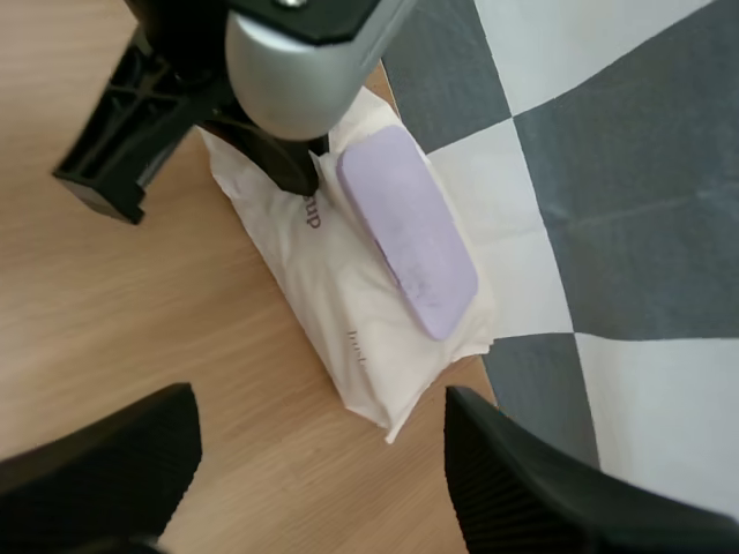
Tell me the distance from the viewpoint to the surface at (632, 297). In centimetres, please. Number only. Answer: 26.3
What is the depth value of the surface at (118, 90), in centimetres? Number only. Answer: 14.1
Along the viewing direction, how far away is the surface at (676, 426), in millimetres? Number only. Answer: 262
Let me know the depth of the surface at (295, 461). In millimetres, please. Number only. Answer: 279
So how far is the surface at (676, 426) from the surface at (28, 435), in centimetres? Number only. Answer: 34.6
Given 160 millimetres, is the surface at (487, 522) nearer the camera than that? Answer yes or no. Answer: Yes
